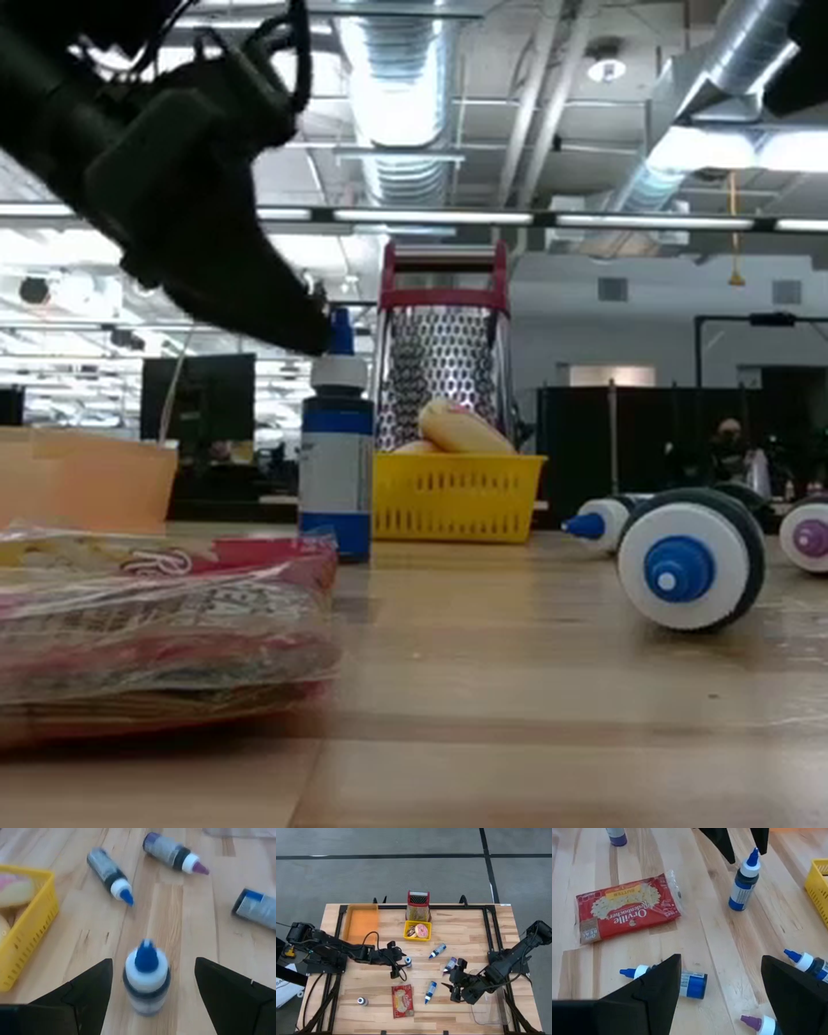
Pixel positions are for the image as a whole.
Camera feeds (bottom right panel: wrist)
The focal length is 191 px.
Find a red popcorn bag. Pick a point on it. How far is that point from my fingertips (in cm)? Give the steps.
Where the fingertips would meet: at (722, 963), depth ≈ 10.9 cm
Red popcorn bag: at (627, 911), depth ≈ 31.9 cm
Ahead = object depth − fingertip depth = 31.9 − 10.9 = 21.0 cm
Right of the fingertips ≈ -13.9 cm
Down from the fingertips ≈ -5.0 cm
Straight-line distance = √(ahead² + right² + down²) = √(21.0² + (-13.9)² + (-5.0)²) = 25.7 cm
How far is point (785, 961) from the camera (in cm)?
30.9
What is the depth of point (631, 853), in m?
0.41
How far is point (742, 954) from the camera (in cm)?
31.0
